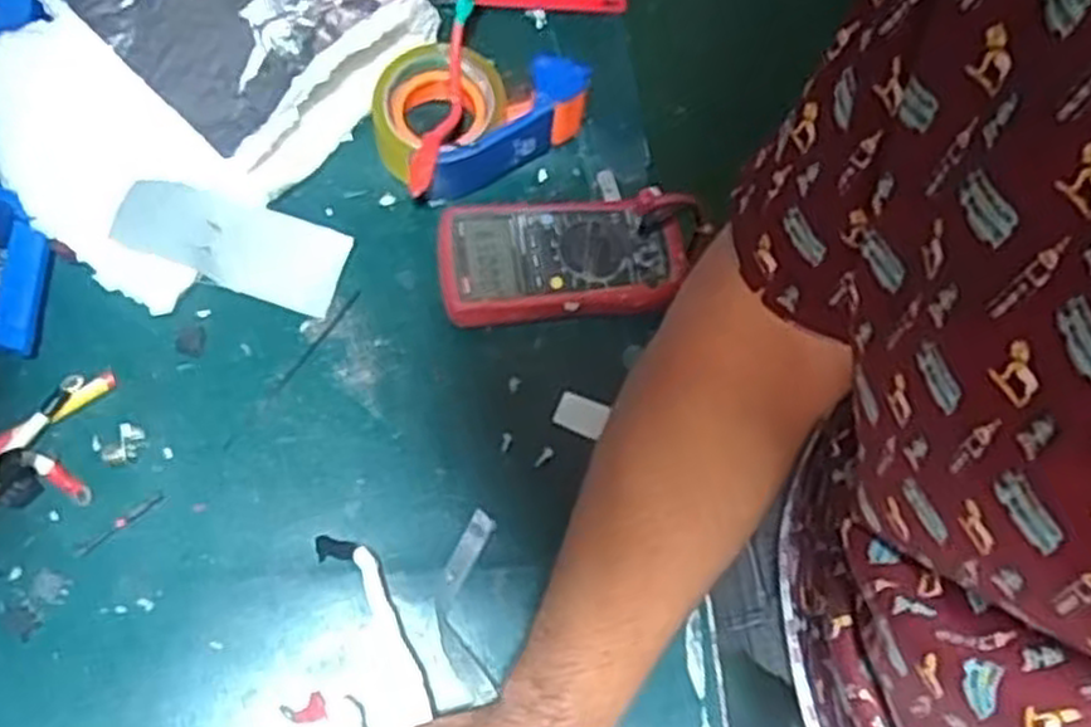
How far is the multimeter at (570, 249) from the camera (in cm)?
68.5
